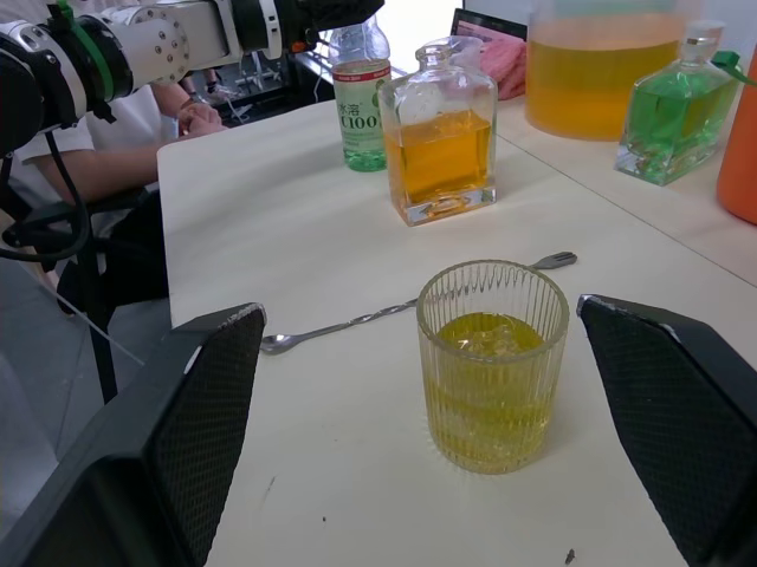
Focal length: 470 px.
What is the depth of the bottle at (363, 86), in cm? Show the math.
True size ≈ 14.9 cm
Opposite edges: (355, 25), (376, 170)
Apparent size = √((376 - 355)² + (170 - 25)²) = 147 px
Depth = focal length · true size / apparent size = 470 · 14.9 / 147 = 47.6 cm
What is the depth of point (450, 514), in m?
0.233
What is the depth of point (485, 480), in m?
0.245
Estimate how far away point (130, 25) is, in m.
0.361
